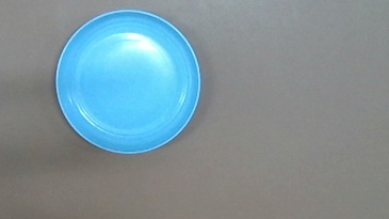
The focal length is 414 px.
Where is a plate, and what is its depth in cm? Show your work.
Position in the image: (128, 81)
Endpoints: (77, 30), (179, 133)
Size in the image = sqrt((179 - 77)^2 + (133 - 30)^2) = 145 px
Real size: about 19.9 cm
Distance = focal length * real size / size in the image = 414 * 19.9 / 145 = 56.8 cm
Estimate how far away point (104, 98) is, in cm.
58.0
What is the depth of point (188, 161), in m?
0.61
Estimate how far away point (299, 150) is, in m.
0.60
